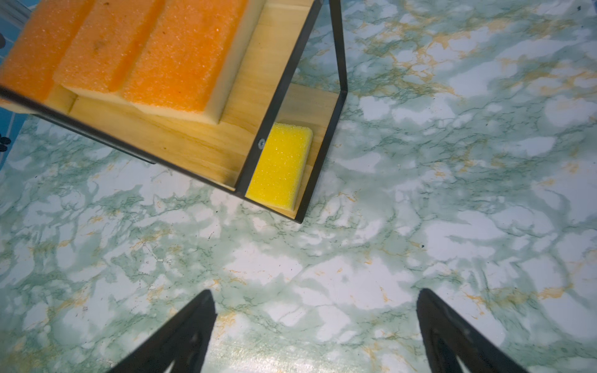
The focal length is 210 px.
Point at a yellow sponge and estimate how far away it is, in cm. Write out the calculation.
Location: (274, 184)
Edge pixels: (268, 205), (290, 124)
Apparent span = √((290 − 268)² + (205 − 124)²) = 84 px
Physical span ≈ 11.5 cm
Distance from the camera = focal length × physical span ÷ apparent span = 210 × 11.5 ÷ 84 = 28.8 cm
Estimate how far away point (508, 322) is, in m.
0.23
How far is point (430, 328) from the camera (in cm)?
7.9
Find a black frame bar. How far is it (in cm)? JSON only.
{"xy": [340, 58], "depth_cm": 27.3}
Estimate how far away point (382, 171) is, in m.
0.30
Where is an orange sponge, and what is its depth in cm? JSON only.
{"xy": [102, 53], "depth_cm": 16.4}
